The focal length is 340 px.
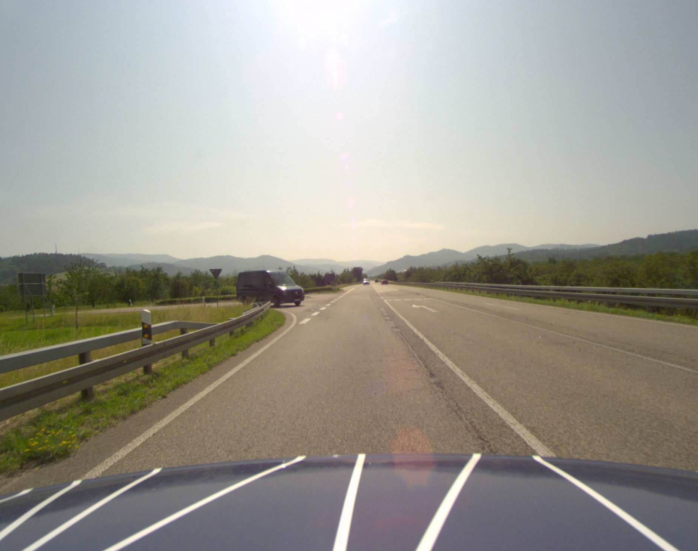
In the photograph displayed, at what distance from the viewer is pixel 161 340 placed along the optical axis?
20.7 feet

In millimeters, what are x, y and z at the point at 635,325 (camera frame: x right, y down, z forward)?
(8462, 1482, 9660)

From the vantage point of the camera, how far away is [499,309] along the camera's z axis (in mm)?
15456

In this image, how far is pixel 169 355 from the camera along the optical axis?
6194mm

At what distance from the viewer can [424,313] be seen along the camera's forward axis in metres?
14.8

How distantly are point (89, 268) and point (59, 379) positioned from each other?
61658 mm

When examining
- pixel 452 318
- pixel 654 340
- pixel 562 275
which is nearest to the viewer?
pixel 654 340

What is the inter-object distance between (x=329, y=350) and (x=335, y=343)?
2.77 feet

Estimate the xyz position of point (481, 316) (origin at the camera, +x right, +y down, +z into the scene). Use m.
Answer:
(5.17, 1.60, 12.93)

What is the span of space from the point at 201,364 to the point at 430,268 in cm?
7382

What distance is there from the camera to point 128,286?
1915 inches

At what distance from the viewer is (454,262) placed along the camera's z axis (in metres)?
57.7

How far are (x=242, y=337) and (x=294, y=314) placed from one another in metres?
7.49

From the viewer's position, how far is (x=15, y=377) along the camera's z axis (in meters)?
3.74

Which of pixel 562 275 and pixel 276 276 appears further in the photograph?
pixel 562 275

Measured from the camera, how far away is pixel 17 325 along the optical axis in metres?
26.6

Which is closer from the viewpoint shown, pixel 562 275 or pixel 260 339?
pixel 260 339

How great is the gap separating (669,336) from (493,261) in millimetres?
33610

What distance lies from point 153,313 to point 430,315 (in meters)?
21.6

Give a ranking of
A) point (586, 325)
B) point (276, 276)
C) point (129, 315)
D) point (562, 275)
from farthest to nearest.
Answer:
1. point (562, 275)
2. point (129, 315)
3. point (276, 276)
4. point (586, 325)

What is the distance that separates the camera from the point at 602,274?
35.6 meters

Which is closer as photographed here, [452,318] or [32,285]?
[452,318]

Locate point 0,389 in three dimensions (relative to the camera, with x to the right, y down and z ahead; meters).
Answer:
(-3.49, 1.14, 3.54)
